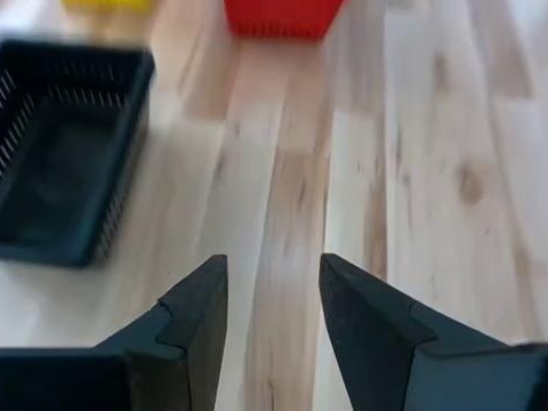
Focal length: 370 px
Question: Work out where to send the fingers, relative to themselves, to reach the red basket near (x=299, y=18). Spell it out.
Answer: right: four centimetres; up: ten centimetres; forward: twenty-seven centimetres

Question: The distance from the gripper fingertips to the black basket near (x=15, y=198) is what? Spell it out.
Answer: twenty-four centimetres

